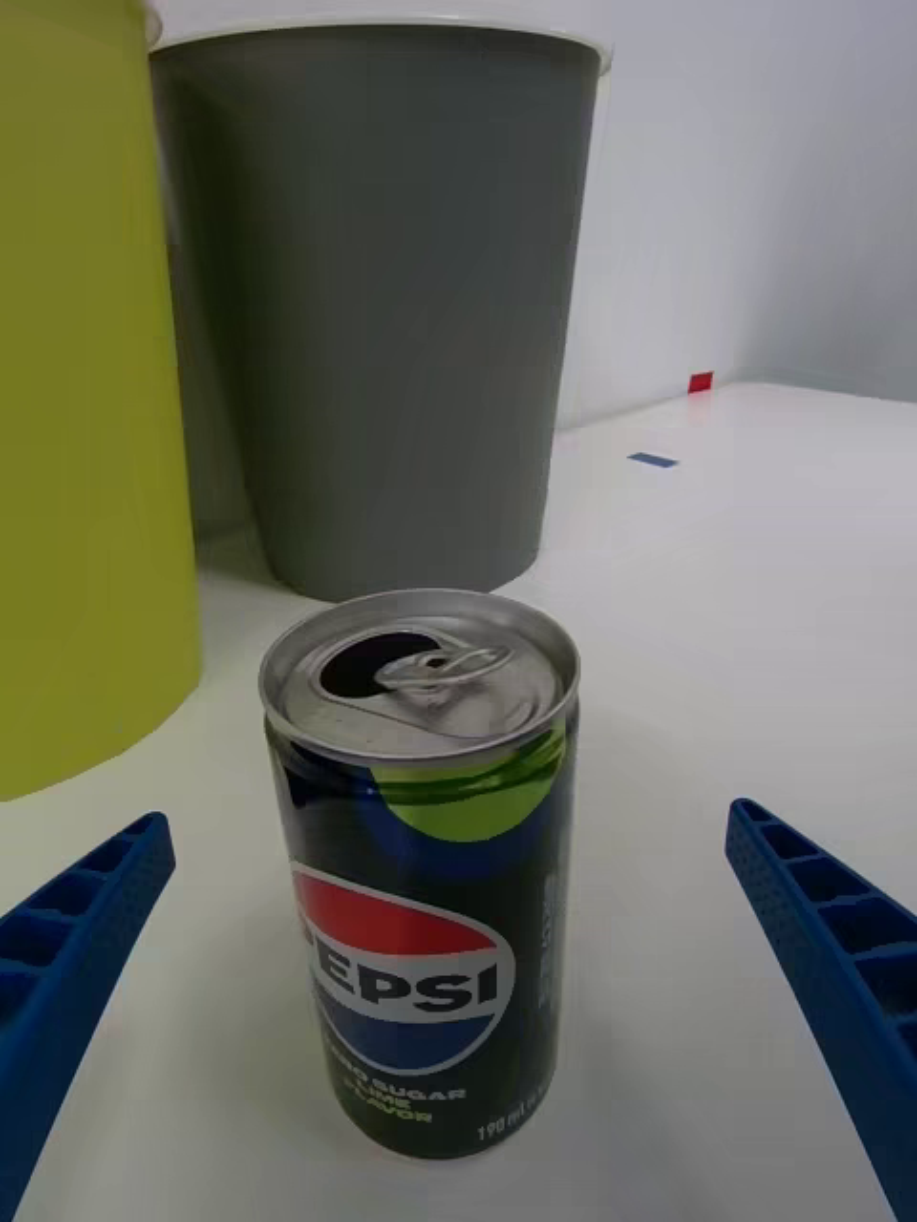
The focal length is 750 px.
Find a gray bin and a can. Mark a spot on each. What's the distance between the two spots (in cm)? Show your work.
Gray bin: pixel (383, 277), depth ≈ 29.3 cm
Can: pixel (425, 787), depth ≈ 10.4 cm
Difference across the image ≈ 15.8 cm
Depth difference = 29.3 - 10.4 = 18.9 cm
Straight-line distance = sqrt(difference across the image^2 + depth difference^2) = sqrt(15.8^2 + 18.9^2) = 24.6 cm
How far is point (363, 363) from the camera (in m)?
0.311
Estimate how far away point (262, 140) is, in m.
0.270
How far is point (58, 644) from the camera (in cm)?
24.5
